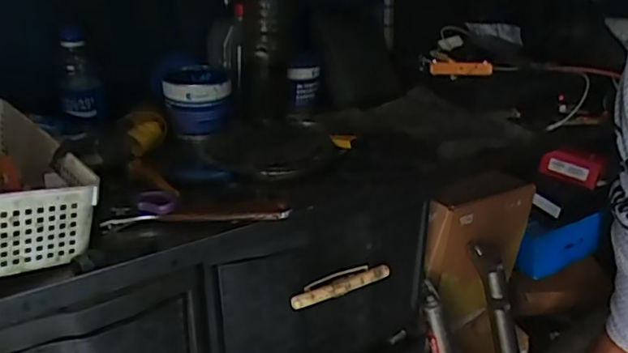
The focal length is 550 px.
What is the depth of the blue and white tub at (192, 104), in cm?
87.7
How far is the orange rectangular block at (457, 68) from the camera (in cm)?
100.9
